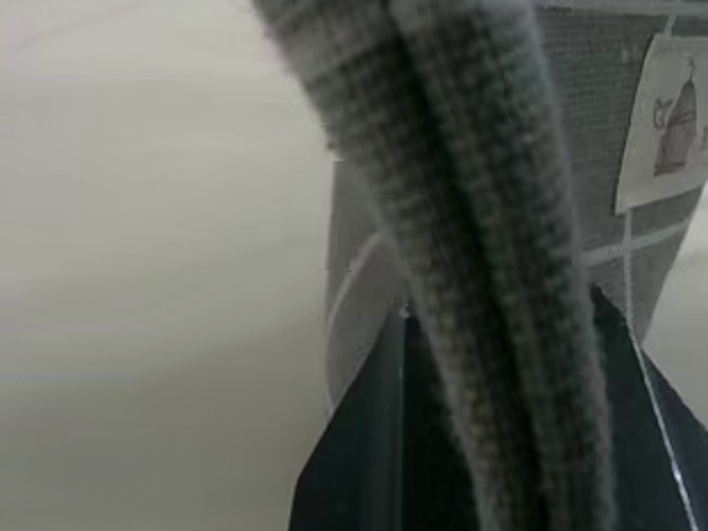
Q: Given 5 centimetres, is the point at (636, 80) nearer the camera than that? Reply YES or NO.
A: NO
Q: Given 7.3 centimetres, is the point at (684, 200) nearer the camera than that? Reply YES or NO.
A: NO
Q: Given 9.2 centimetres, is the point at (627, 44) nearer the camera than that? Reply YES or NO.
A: NO
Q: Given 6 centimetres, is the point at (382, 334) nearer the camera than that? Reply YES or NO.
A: NO
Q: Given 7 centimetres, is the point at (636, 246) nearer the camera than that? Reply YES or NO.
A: NO
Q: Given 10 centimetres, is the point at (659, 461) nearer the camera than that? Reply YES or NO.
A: YES
